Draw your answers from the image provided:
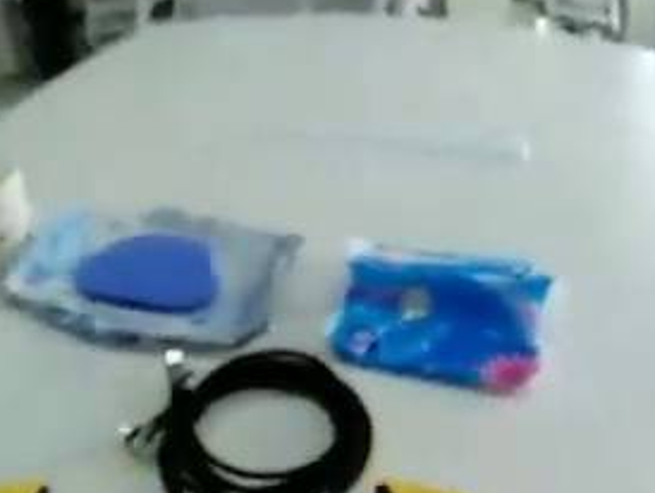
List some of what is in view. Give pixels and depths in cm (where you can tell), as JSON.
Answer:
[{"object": "cable", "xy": [261, 439]}, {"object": "packet", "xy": [443, 314], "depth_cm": 30.5}, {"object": "pouch", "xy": [151, 276], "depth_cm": 33.1}]

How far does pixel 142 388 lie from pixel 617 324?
31.3 cm

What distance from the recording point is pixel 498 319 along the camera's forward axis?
0.293 metres

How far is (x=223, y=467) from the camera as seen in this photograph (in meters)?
0.225

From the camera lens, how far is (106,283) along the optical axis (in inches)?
12.87

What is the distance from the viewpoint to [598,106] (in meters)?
0.607

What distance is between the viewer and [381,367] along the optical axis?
0.284m

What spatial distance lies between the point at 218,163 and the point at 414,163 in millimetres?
188

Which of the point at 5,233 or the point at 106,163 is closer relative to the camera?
the point at 5,233

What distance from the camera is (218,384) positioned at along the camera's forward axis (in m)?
0.264

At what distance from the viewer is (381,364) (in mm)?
284

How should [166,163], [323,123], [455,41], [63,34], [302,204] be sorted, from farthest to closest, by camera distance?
1. [63,34]
2. [455,41]
3. [323,123]
4. [166,163]
5. [302,204]

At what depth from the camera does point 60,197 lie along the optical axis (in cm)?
44.7

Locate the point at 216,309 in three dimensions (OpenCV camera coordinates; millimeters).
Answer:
(-70, 40, 314)

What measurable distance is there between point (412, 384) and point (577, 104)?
514mm

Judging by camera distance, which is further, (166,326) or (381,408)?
(166,326)

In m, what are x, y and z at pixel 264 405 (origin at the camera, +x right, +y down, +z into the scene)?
(-0.032, 0.086, 0.266)

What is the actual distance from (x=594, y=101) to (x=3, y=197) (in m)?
0.702
